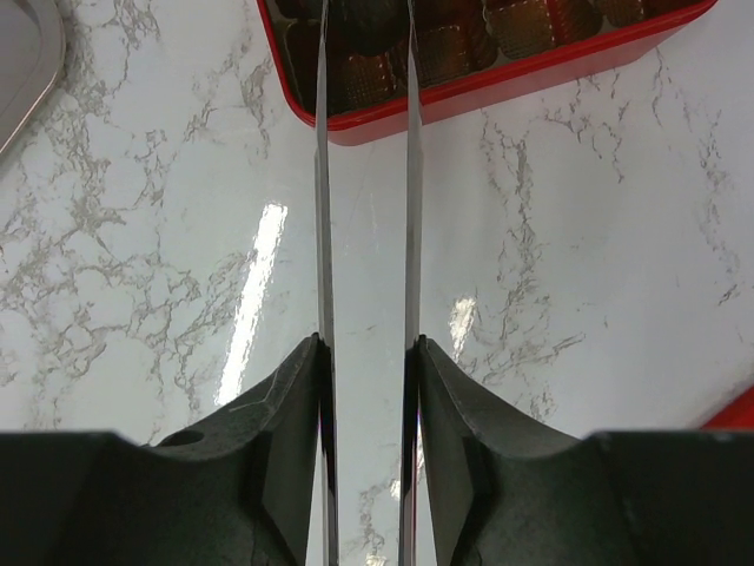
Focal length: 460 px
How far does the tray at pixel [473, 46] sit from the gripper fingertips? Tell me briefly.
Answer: approx 16.8 centimeters
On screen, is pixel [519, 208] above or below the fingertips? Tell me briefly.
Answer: In the picture, pixel [519, 208] is above the fingertips.
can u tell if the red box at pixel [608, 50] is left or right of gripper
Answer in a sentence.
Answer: That's right.
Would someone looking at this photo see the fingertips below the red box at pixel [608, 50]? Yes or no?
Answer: Yes.
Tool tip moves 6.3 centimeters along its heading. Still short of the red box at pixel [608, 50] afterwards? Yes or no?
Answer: yes
